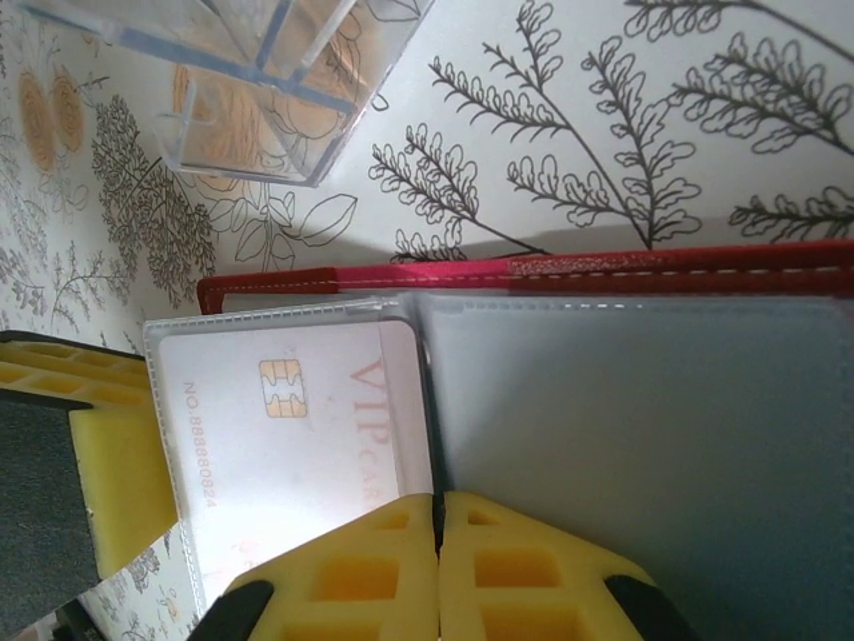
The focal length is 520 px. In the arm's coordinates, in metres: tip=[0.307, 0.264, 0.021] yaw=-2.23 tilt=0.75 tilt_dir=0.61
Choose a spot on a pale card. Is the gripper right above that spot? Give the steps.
Pale card: at (287, 428)
Spot straight below the gripper: (466, 498)
Error right in the picture ≈ -0.027 m
Error up in the picture ≈ 0.014 m
Picture right, in the arm's axes = (cos(yaw), sin(yaw)) = (cos(-2.23), sin(-2.23)) = (-0.612, -0.790)
Picture up, in the arm's axes = (-sin(yaw), cos(yaw)) = (0.790, -0.612)
Move = error right * picture right + error up * picture up = -0.027 * (-0.612, -0.790) + 0.014 * (0.790, -0.612) = (0.028, 0.013) m
Goal = tip + move = (0.307, 0.264) + (0.028, 0.013) = (0.335, 0.277) m
Distance to move = sqrt(0.028^2 + 0.013^2) = 0.031 m
Lined up (within 0.02 m)? 0.031 >= 0.02, so no
